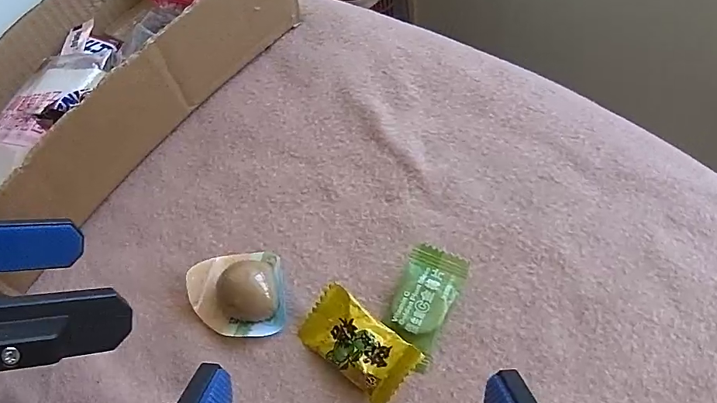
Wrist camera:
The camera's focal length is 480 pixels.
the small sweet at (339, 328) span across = 23 millimetres.
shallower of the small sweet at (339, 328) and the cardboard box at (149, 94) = The small sweet.
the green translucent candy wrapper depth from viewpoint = 185 millimetres.
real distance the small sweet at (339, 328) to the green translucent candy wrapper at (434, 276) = 42 millimetres.
